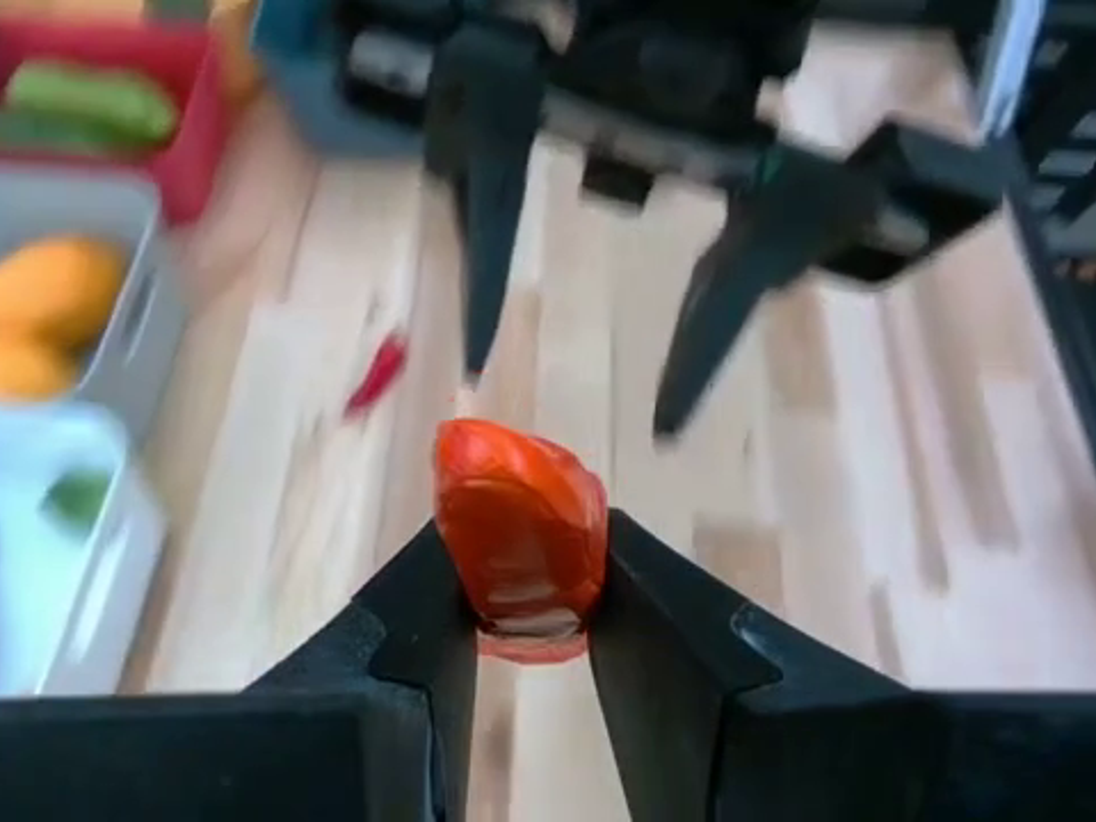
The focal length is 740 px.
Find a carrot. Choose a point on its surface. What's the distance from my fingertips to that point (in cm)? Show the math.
Where the fingertips would meet: at (530, 547), depth: about 11.0 cm
Carrot: at (519, 549), depth: about 8.1 cm
Forward = object depth - fingertip depth = 8.1 - 11.0 = -2.9 cm
Right of the fingertips: about -0.4 cm
Down from the fingertips: about -0.5 cm
Total distance = sqrt(forward^2 + right^2 + down^2) = sqrt((-2.9)^2 + (-0.4)^2 + (-0.5)^2) = 3.0 cm
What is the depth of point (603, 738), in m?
0.342
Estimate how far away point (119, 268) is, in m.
0.415
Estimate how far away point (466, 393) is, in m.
0.427
